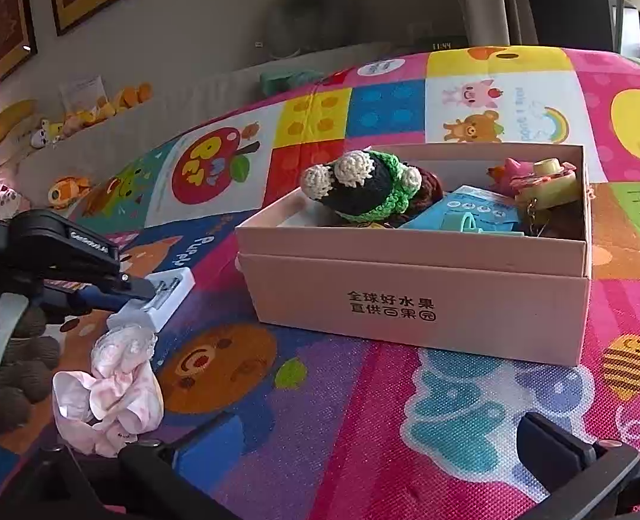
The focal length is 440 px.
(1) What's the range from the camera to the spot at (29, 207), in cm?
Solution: 177.6 cm.
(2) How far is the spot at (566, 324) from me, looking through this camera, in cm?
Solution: 17.9 cm.
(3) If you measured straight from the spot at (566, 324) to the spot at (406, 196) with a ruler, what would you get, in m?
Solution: 0.144 m.
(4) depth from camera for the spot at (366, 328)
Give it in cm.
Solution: 24.4 cm.
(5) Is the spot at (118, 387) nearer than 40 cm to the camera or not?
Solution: Yes.
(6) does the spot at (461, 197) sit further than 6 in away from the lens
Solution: Yes.
